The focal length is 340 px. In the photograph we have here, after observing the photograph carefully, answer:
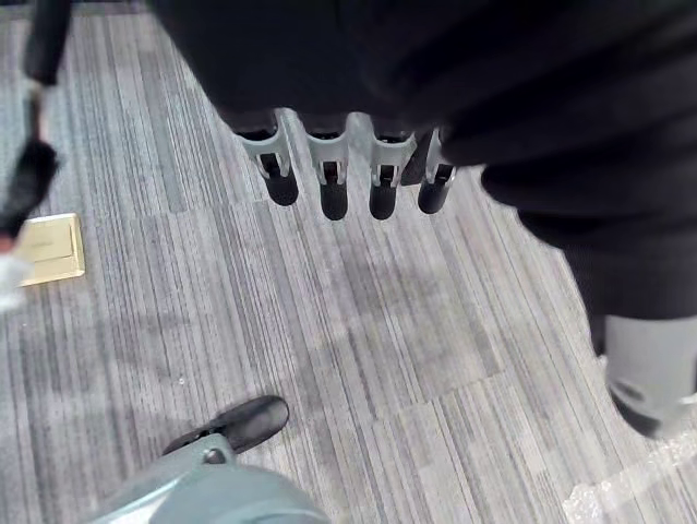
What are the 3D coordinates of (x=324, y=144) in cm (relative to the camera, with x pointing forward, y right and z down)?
(13.9, -0.9, -4.7)

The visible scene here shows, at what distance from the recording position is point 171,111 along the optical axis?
66.1cm

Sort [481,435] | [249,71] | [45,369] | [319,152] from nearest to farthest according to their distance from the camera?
[249,71] < [319,152] < [45,369] < [481,435]

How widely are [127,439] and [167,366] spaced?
108 mm

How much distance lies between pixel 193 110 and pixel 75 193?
25.1cm

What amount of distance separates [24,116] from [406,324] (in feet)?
2.47

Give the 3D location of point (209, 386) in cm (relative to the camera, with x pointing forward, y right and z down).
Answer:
(52.6, -21.5, 19.5)

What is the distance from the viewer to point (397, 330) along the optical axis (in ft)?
2.04

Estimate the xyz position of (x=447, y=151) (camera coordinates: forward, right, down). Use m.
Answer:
(0.075, 0.022, -0.024)

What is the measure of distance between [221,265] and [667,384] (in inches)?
23.17

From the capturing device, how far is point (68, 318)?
51.5 centimetres

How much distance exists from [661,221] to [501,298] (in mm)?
677

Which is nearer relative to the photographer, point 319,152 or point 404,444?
point 319,152

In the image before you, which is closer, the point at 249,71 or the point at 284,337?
the point at 249,71

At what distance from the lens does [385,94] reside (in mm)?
73

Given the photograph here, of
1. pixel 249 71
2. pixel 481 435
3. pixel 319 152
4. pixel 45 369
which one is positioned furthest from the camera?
pixel 481 435

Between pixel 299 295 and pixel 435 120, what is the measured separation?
0.55 metres

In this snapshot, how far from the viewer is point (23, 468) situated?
44.2 centimetres

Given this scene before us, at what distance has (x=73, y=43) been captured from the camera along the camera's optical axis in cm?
65.5

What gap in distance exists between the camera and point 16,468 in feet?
1.45

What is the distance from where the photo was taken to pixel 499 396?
627 millimetres

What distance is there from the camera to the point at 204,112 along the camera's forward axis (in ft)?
2.22

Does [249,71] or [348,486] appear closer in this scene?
[249,71]
